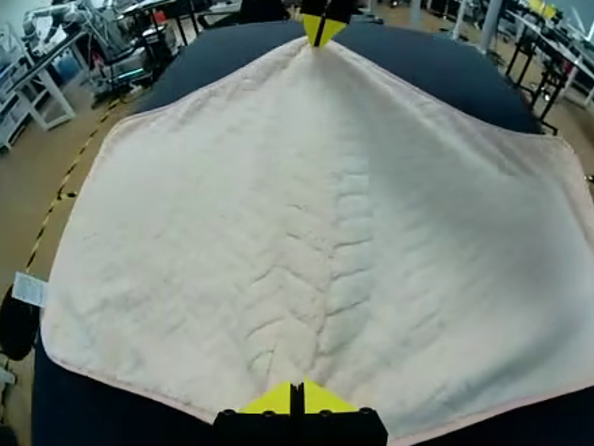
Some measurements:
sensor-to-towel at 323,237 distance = 232 millimeters
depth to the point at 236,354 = 192 millimeters
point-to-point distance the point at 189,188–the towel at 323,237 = 146 millimeters
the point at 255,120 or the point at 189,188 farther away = the point at 255,120
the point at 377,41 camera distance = 467 millimeters
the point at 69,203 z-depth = 1322 millimeters
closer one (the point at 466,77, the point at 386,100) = the point at 386,100
